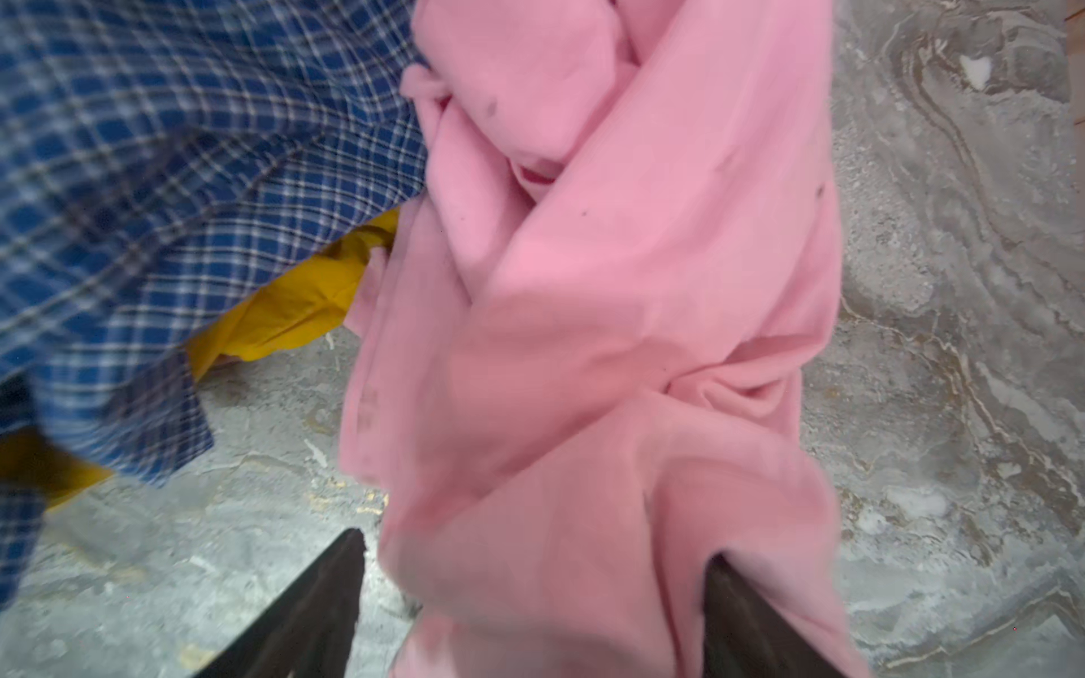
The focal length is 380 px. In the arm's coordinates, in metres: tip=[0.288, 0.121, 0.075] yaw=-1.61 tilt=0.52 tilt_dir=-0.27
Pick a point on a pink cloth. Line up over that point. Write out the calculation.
Pink cloth: pixel (593, 316)
Going straight down, the gripper lands at: (492, 465)
Error right in the image ≈ 0.022 m
Error up in the image ≈ 0.055 m
Image right, in the arm's axes = (cos(yaw), sin(yaw)) = (cos(-1.61), sin(-1.61)) = (-0.039, -0.999)
Image up, in the arm's axes = (-sin(yaw), cos(yaw)) = (0.999, -0.039)
Move = error right × image right + error up × image up = 0.022 × (-0.039, -0.999) + 0.055 × (0.999, -0.039) = (0.054, -0.024) m
Goal = tip + move = (0.288, 0.121) + (0.054, -0.024) = (0.342, 0.097) m
Length of the move = √(0.054² + (-0.024)²) = 0.059 m
Lined up already (within 0.02 m)? 0.059 ≥ 0.02, so no
